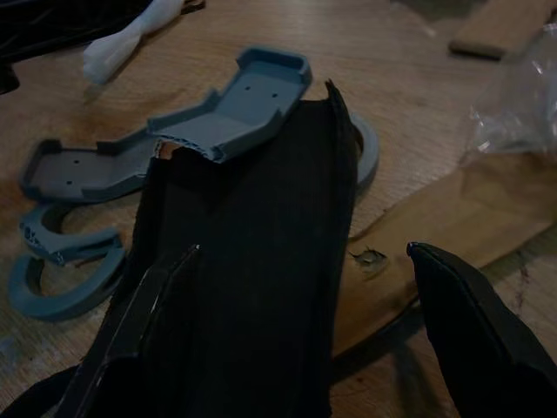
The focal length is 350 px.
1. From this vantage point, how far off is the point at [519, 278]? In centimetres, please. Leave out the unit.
11.6
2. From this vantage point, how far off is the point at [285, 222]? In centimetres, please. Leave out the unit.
13.3
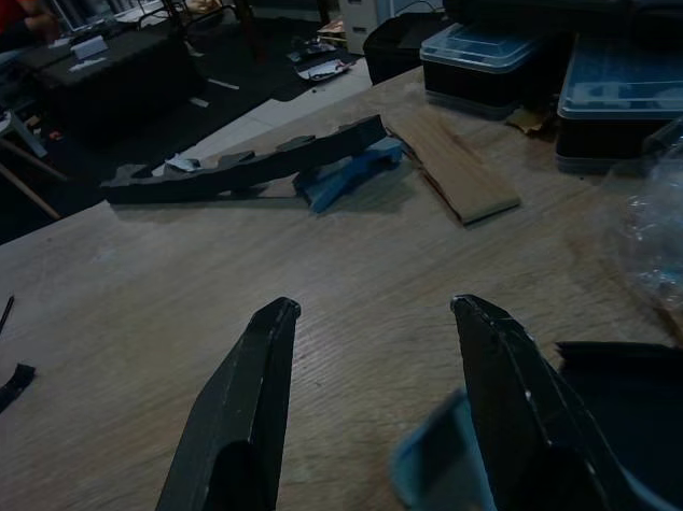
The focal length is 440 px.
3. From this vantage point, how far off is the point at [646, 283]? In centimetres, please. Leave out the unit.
21.2
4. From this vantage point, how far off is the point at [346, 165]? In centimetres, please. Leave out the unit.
31.0
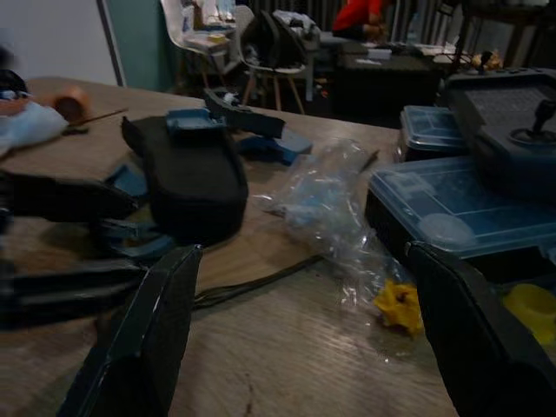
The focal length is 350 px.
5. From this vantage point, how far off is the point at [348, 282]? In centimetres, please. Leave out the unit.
20.3
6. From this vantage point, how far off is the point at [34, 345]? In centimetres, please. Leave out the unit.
17.6
